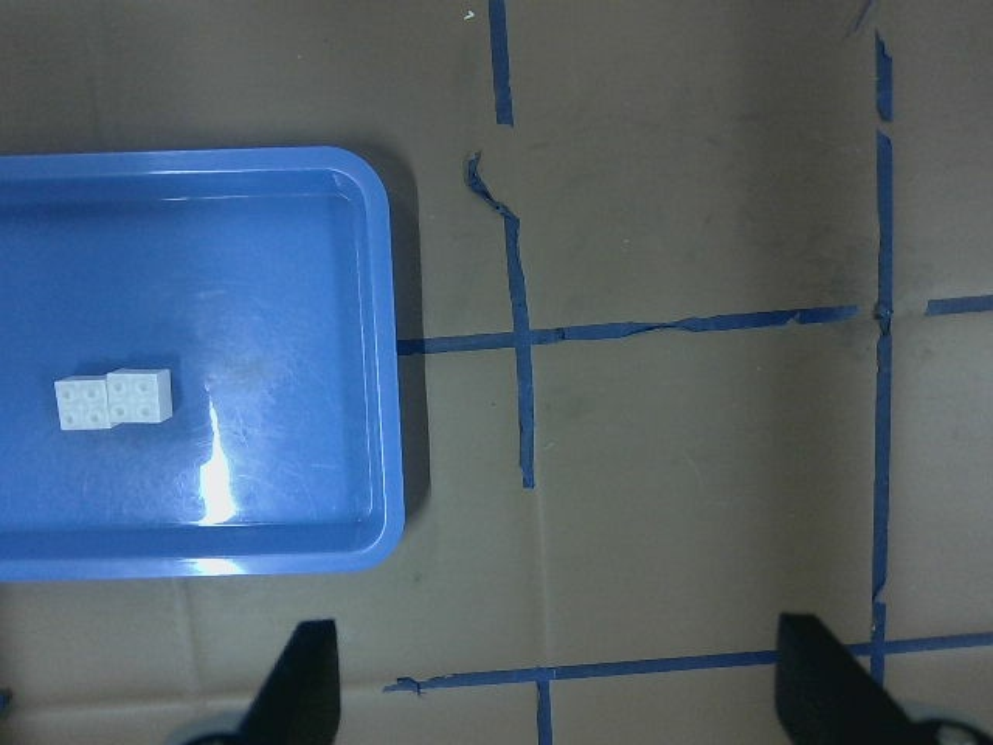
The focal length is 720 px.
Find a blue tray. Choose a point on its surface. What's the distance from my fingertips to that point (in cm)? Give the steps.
Where the fingertips would meet: pixel (554, 637), depth ~ 16.0 cm
Blue tray: pixel (233, 270), depth ~ 46.1 cm
Ahead = object depth - fingertip depth = 46.1 - 16.0 = 30.1 cm
Right of the fingertips ~ -18.6 cm
Down from the fingertips ~ -12.2 cm
Total distance = sqrt(ahead**2 + right**2 + down**2) = sqrt(30.1**2 + (-18.6)**2 + (-12.2)**2) = 37.4 cm
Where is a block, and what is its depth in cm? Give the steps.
Location: (140, 395)
Edges: (139, 370), (139, 422)
Apparent size = 422 - 370 = 52 px
Actual size ~ 3.4 cm
Distance from the camera = focal length * actual size / apparent size = 720 * 3.4 / 52 = 47.1 cm
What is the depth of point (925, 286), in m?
0.468
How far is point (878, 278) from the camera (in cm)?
46.7
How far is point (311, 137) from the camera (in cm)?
44.9
